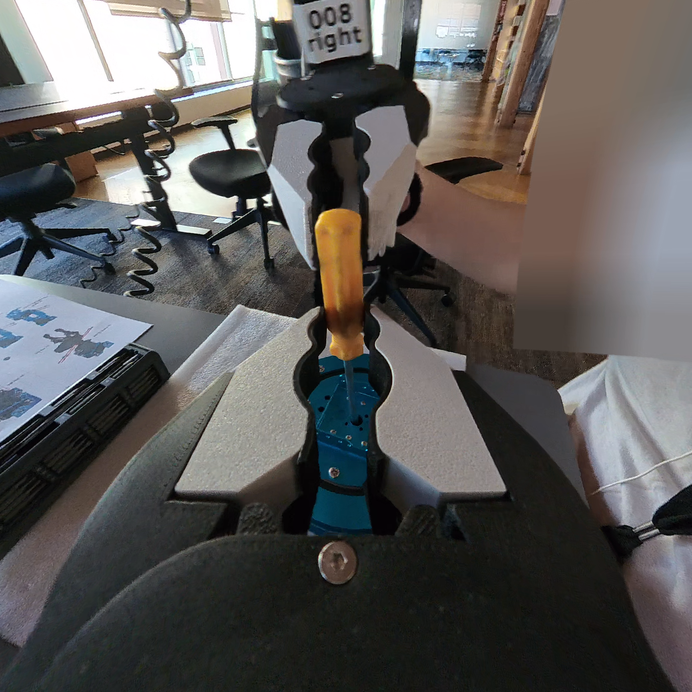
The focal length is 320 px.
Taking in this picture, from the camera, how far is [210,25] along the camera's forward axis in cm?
442.9

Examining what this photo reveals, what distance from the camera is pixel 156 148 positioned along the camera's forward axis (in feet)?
11.427

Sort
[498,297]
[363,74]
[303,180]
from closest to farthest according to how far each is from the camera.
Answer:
[303,180], [363,74], [498,297]

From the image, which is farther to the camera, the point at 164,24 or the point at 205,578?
the point at 164,24

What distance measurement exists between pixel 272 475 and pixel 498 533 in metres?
0.044

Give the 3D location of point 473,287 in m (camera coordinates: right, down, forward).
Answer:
(0.663, -0.303, 1.654)

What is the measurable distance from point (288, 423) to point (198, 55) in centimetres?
631.0

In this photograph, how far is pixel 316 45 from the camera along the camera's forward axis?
185mm

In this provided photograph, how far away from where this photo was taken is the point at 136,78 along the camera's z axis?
3669mm

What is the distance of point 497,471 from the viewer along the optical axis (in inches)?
2.67

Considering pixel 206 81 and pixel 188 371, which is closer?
pixel 188 371

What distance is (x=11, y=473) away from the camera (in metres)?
0.222

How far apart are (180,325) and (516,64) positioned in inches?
211.62

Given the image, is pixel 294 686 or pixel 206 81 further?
pixel 206 81

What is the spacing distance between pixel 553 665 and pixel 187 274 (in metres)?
1.966

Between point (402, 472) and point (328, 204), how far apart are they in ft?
0.558

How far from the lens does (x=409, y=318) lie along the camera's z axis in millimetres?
1331

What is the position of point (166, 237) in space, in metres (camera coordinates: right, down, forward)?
(-1.151, -0.695, 2.054)

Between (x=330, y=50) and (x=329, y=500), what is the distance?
0.844 feet

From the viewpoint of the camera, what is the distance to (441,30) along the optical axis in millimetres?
4366

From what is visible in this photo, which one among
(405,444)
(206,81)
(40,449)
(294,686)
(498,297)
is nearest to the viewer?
(294,686)

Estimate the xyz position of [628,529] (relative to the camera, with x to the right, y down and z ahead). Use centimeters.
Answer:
(19.7, 12.8, 22.6)

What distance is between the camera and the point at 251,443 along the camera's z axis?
74mm
